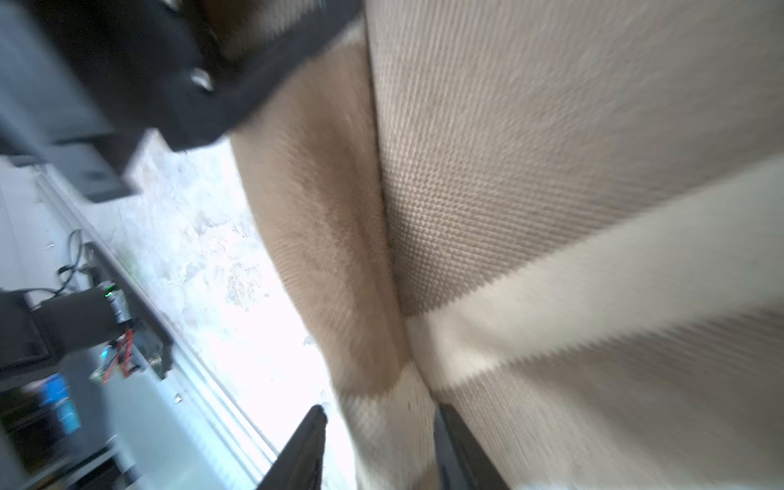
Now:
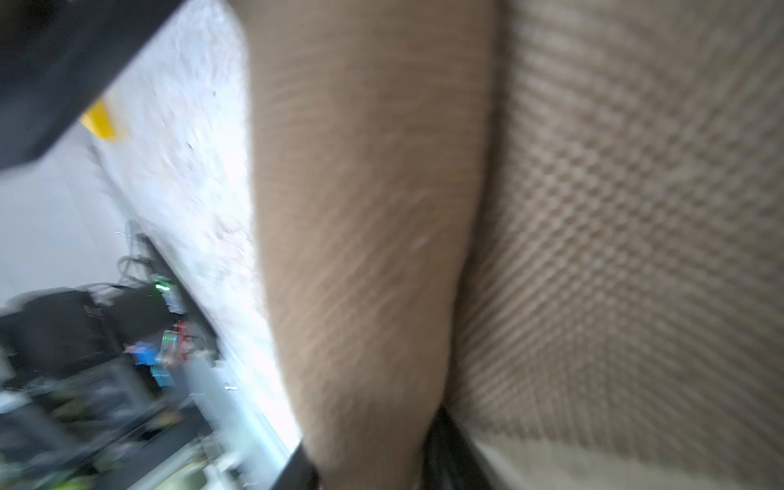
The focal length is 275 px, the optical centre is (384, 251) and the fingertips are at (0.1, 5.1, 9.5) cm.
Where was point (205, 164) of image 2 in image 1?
[199, 166]
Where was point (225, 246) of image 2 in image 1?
[205, 240]
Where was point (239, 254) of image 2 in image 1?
[221, 246]
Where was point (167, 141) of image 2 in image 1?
[155, 149]
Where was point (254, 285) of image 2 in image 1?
[233, 273]
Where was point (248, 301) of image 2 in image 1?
[222, 292]
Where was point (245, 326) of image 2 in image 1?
[212, 321]
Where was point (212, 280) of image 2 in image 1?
[181, 279]
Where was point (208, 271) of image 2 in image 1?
[177, 270]
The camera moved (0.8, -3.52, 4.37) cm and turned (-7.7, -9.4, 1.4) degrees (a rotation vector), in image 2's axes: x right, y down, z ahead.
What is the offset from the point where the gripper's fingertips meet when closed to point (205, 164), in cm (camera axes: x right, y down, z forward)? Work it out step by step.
Same point in image 1: (199, 166)
Lens distortion: small
Corrected for the turn = (199, 166) rotated by (7.7, 9.4, -1.4) degrees = (249, 137)
Shift in x = 249 - 205 = 44 px
Pixels from centre = 249 - 384 = -135 px
Depth = (focal length × move right - pixels from centre × move ahead) / shift = (275 × 0.8 - (-135) × 4.37) / 44 = (220 - (-589.95)) / 44 = 809.95 / 44 = 18.4 cm
Right of the camera ≈ -12.0 cm
Down from the camera ≈ -5.4 cm
Offset = (right, down, depth) - fingertips = (-12.0, -5.4, 18.4) - (0.1, 5.1, 9.5) = (-12.1, -10.5, 8.9) cm
Between the fingers? no
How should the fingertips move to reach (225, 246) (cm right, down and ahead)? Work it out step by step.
Same point in image 1: (205, 240)
Lens distortion: small
Corrected for the turn = (205, 240) rotated by (7.7, 9.4, -1.4) degrees = (261, 209)
Shift in y = 209 - 246 = -37 px
Pixels from centre = 209 - 251 = -42 px
Depth = (focal length × move down - pixels from centre × move ahead) / shift = (275 × (-3.52) - (-42) × 4.37) / (-37) = (-968 - (-183.54)) / (-37) = -784.46 / (-37) = 21.2 cm
Right of the camera = (x - centre x) × depth / focal length = (225 - 384) × 21.2 / 275 = -12.3 cm
Down from the camera = (y - centre y) × depth / focal length = (246 - 251) × 21.2 / 275 = -0.4 cm
Offset = (right, down, depth) - fingertips = (-12.3, -0.4, 21.2) - (0.1, 5.1, 9.5) = (-12.4, -5.5, 11.7) cm
Between the fingers? no
